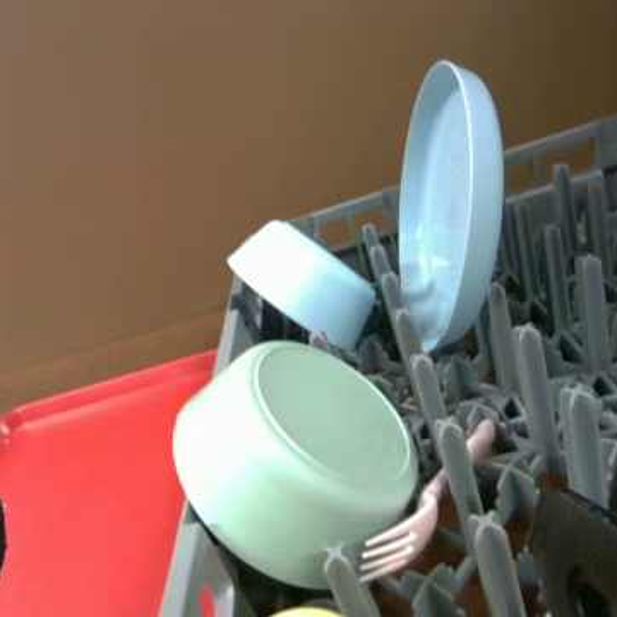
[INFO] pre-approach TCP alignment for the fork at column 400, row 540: Right by 5 centimeters, then down by 10 centimeters.
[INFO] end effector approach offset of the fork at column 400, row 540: 9 centimeters.
